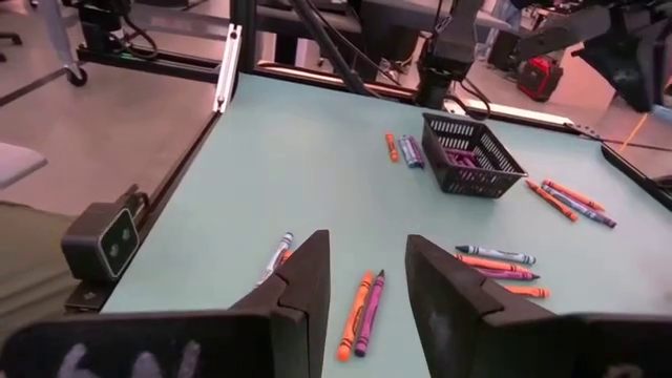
required vertical TCP shift to the teal crayon at x=490, y=253, wrist frame: down 13.8 cm
the purple crayon at x=376, y=292 in-plane TCP correction: right 2.0 cm, then down 13.3 cm
the teal crayon at x=490, y=253 ahead of fingertips along the approach axis: 22.8 cm
left or right from the gripper to the teal crayon at x=490, y=253: right
the purple crayon at x=376, y=292 forward separation from the jaw tips along the approach axis: 15.5 cm
